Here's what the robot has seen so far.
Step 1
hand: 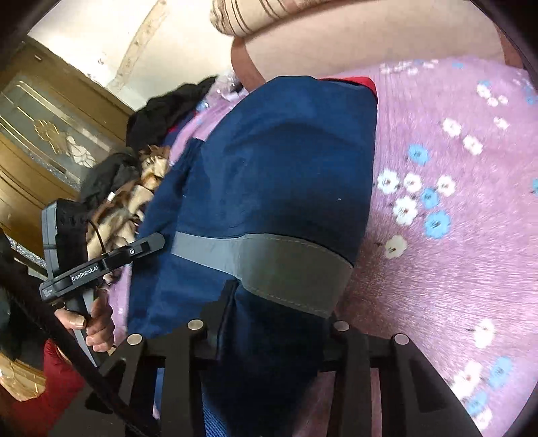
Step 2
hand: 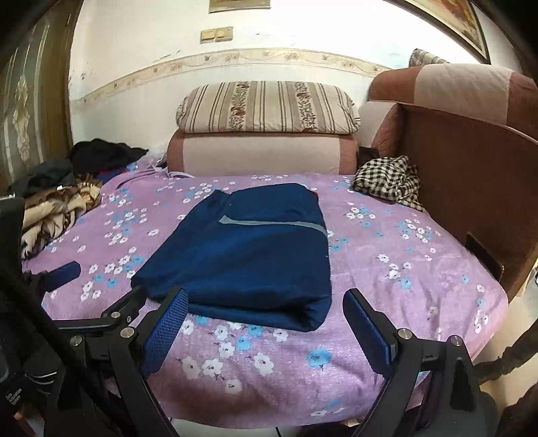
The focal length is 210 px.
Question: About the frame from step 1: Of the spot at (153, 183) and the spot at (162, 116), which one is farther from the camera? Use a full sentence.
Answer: Of the spot at (162, 116) and the spot at (153, 183), the one farther from the camera is the spot at (162, 116).

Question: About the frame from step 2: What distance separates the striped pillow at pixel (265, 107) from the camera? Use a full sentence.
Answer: From where the picture was taken, the striped pillow at pixel (265, 107) is about 71 cm away.

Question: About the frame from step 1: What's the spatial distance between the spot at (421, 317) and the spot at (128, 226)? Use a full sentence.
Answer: A straight line from the spot at (421, 317) to the spot at (128, 226) would be 59 cm long.

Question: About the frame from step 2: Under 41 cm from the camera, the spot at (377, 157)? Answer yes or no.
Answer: No

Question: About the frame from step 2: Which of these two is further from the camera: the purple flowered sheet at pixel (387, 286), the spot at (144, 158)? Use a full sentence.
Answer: Ranking the purple flowered sheet at pixel (387, 286) and the spot at (144, 158) by depth, the farther comes out as the spot at (144, 158).

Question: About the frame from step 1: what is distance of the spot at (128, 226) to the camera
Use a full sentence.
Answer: Looking through the camera, the spot at (128, 226) is about 46 cm away.

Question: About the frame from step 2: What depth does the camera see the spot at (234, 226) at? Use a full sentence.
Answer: Seen from the camera, the spot at (234, 226) lies at a depth of 35 cm.

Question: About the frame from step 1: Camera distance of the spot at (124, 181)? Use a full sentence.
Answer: The spot at (124, 181) lies at roughly 47 cm from the camera.

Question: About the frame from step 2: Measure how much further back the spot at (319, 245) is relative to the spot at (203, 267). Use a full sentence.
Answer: Relative to the spot at (203, 267), the spot at (319, 245) is further back by 5 cm.

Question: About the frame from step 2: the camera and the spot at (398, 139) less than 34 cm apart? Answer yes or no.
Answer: No

